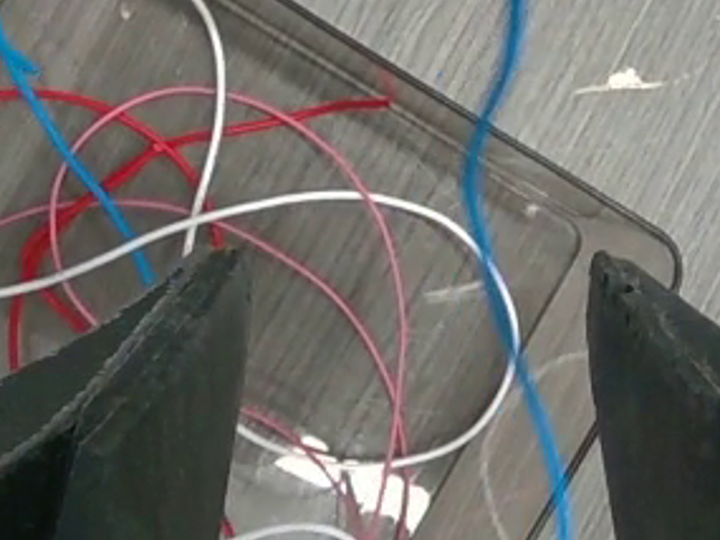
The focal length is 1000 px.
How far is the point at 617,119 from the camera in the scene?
252mm

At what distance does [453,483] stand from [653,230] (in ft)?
0.273

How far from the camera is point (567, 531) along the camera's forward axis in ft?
0.872

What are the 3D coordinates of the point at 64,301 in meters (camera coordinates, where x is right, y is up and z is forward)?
(-0.070, -0.007, 0.244)

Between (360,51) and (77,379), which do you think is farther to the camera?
(360,51)

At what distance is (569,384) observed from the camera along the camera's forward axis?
26.0 centimetres

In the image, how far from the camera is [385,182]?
24.9 centimetres

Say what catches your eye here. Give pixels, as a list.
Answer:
- blue cable (519, 26)

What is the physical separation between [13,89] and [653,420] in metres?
0.181

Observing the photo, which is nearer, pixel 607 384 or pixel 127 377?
pixel 127 377

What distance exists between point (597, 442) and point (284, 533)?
3.29 inches

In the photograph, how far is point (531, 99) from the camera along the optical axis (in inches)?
9.82

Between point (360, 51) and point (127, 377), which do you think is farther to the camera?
point (360, 51)

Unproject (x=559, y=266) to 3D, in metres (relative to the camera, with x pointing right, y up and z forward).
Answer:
(0.052, 0.001, 0.256)

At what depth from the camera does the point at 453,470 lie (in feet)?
0.854

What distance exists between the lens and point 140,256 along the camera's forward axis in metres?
0.244

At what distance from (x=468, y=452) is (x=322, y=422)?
0.039 metres

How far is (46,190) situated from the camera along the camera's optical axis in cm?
24.1
